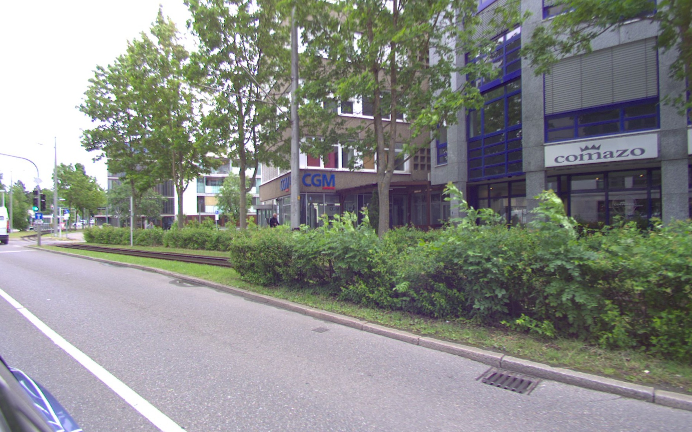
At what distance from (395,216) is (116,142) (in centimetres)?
2200

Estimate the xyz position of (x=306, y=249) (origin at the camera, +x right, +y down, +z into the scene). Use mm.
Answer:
(-776, 630, 7236)

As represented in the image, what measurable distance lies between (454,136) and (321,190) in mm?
8387

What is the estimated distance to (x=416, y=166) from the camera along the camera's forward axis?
81.6 ft

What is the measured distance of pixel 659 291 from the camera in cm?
374

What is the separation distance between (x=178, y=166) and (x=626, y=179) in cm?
2457

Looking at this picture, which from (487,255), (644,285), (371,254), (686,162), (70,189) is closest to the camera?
(644,285)

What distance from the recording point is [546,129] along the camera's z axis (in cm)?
1331

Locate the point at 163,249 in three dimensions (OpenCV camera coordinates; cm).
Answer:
(-1052, 186, 2121)

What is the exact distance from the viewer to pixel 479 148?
16.5 m

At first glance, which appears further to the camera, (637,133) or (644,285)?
(637,133)

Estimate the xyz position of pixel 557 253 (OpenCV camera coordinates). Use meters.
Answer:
(2.46, 0.43, 4.38)

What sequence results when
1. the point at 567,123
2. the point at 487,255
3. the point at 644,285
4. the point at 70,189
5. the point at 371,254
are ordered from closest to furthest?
1. the point at 644,285
2. the point at 487,255
3. the point at 371,254
4. the point at 567,123
5. the point at 70,189

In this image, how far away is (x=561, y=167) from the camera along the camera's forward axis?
503 inches

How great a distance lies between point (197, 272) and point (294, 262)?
16.7 ft

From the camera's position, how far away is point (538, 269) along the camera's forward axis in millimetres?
4593

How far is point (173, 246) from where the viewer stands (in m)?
20.7

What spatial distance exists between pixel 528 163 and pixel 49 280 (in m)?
15.7

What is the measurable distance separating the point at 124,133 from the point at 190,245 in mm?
12237

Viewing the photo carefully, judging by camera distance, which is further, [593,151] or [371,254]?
[593,151]

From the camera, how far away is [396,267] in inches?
229

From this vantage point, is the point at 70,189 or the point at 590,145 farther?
the point at 70,189

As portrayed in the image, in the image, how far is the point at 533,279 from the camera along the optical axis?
4772mm
